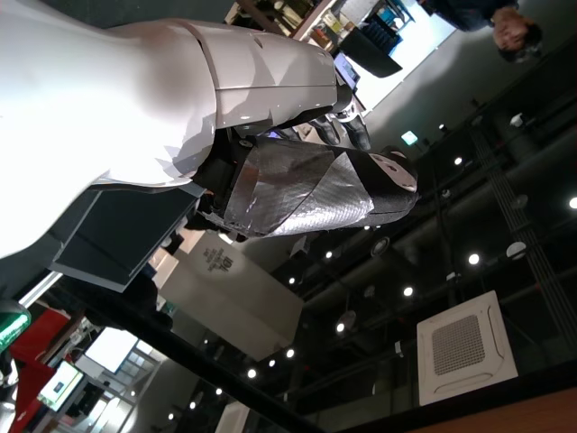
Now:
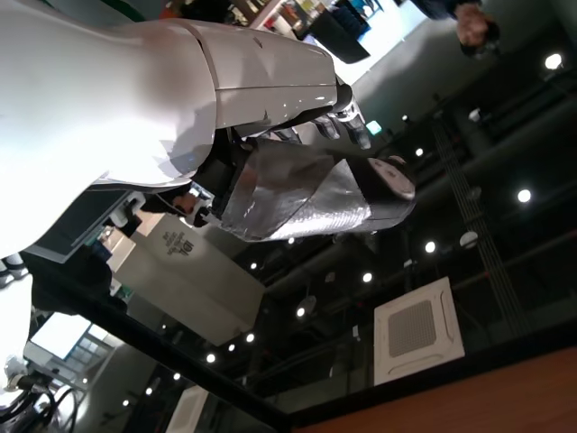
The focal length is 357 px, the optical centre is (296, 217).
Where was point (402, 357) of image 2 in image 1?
[449, 375]
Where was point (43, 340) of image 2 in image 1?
[95, 354]
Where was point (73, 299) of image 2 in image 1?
[125, 319]
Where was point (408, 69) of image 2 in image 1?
[443, 78]
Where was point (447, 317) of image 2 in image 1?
[496, 333]
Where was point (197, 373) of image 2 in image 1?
[240, 390]
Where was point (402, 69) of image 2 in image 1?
[437, 77]
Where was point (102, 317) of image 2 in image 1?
[151, 336]
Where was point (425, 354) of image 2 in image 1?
[474, 373]
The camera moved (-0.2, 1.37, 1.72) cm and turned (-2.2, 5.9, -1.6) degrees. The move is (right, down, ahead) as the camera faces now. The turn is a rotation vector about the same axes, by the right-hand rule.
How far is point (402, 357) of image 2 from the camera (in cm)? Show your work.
In image 1: (449, 375)
Lens distortion: small
Without the rotation = (449, 375) rotated by (2.2, -5.9, 1.6) degrees = (401, 357)
Disparity in x = 401 - 402 = -1 px, too small to triangulate
Depth ~ 333.8 cm
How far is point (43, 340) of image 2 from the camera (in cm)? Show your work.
In image 1: (95, 354)
Lens distortion: small
Without the rotation = (95, 354) rotated by (2.2, -5.9, 1.6) degrees = (43, 341)
Disparity in y = 341 - 340 = 1 px, too small to triangulate
Depth ~ 302.8 cm
